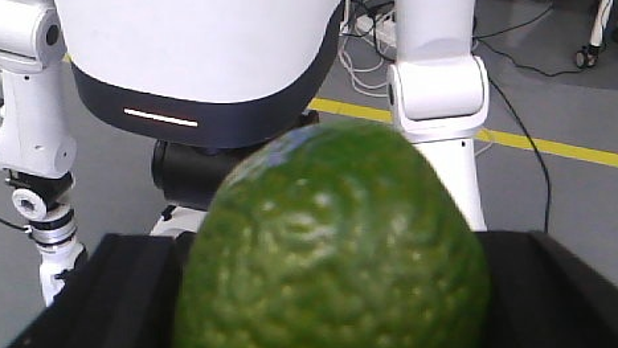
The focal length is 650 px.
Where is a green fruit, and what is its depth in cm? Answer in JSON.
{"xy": [332, 299], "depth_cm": 8.8}
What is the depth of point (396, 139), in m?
0.11
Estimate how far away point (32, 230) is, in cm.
94.2
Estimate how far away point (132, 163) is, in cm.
186.2
